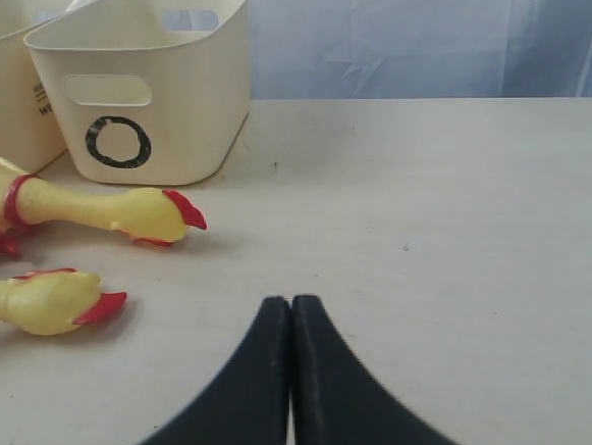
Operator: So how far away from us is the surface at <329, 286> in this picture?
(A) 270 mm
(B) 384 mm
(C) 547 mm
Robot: (B)
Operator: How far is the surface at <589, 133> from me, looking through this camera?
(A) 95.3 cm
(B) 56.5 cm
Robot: (B)
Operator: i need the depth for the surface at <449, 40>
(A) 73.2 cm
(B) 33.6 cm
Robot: (A)
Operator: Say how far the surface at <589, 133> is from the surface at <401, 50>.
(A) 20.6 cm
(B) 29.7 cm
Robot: (B)
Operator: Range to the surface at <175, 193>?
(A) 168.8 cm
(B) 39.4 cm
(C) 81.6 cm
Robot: (B)
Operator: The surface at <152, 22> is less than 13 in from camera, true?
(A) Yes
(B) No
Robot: (B)
